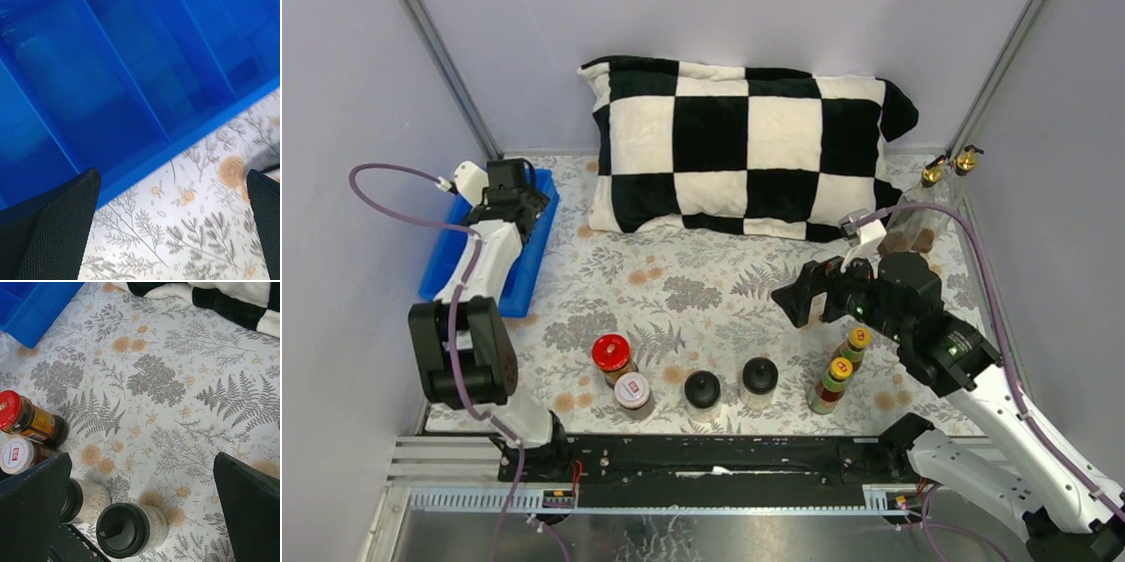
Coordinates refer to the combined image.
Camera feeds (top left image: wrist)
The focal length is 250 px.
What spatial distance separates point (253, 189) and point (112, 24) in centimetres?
24.4

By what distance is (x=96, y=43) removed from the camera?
287mm

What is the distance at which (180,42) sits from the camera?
0.976ft

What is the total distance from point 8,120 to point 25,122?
1.5cm

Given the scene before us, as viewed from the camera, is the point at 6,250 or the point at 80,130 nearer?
the point at 6,250

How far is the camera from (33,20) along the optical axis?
277mm

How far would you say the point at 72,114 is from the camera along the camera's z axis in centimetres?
28.4

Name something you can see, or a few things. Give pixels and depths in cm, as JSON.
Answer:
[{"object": "blue tray", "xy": [233, 105], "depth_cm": 21.9}]

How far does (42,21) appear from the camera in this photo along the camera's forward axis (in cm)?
27.9

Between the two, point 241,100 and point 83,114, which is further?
point 83,114

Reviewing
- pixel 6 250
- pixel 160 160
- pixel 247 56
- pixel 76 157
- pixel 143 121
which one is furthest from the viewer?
pixel 247 56

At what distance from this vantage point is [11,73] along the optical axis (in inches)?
8.42

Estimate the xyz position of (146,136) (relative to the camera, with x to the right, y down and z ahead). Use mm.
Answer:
(9, -4, 295)

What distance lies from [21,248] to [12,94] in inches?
9.05

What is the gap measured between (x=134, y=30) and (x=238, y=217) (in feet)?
0.869

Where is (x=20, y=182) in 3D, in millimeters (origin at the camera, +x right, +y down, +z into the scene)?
(-120, 44, 276)

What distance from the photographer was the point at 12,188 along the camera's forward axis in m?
0.275

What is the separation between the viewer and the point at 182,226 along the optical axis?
300 millimetres
